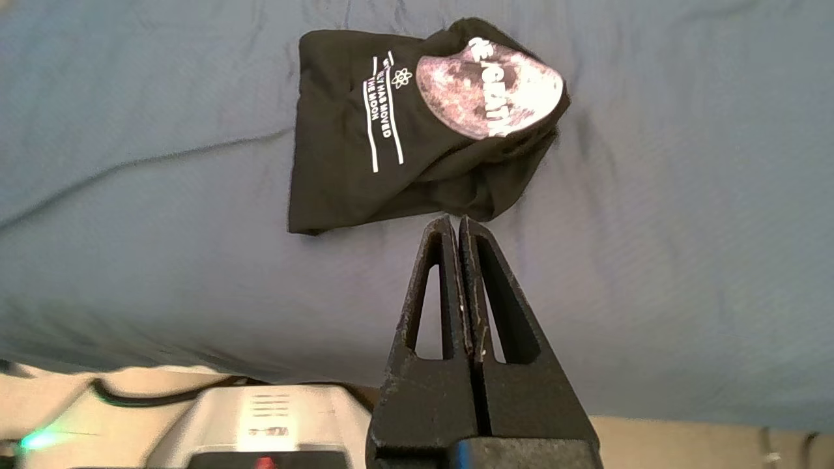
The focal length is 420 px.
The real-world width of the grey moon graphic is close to 118 millimetres.
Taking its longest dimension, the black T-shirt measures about 262 millimetres.
